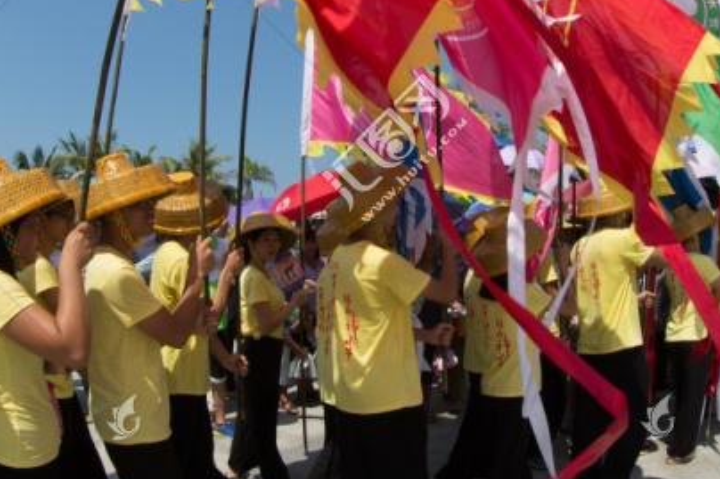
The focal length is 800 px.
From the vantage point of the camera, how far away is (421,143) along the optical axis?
3.86m

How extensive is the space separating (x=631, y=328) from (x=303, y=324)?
261 centimetres

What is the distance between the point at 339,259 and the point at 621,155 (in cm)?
142

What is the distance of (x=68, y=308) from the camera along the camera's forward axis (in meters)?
2.81

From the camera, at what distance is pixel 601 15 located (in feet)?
13.1

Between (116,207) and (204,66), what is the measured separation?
73 centimetres

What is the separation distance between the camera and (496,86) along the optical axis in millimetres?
3562

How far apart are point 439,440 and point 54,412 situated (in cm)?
396

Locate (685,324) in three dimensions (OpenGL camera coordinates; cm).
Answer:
(220, -57, -543)

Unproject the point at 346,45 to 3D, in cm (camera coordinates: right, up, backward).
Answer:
(-6, 97, -393)

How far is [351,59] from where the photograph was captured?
392 centimetres

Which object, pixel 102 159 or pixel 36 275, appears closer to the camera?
pixel 36 275

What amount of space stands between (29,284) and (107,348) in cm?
44

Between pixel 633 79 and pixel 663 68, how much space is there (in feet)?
0.52

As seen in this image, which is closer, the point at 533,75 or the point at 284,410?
the point at 533,75

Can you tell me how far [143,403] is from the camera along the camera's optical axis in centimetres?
350

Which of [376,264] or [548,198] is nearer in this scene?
[376,264]

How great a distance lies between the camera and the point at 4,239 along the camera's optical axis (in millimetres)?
2977

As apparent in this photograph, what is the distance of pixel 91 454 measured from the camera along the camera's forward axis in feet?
13.6

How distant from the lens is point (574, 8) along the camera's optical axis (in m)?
4.01

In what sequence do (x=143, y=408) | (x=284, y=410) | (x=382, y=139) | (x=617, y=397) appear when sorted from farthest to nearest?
(x=284, y=410) > (x=382, y=139) > (x=143, y=408) > (x=617, y=397)

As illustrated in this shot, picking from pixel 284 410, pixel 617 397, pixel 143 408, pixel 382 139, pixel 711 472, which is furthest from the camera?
pixel 284 410

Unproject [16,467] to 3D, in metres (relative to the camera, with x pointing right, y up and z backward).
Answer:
(-1.20, -0.78, -2.98)
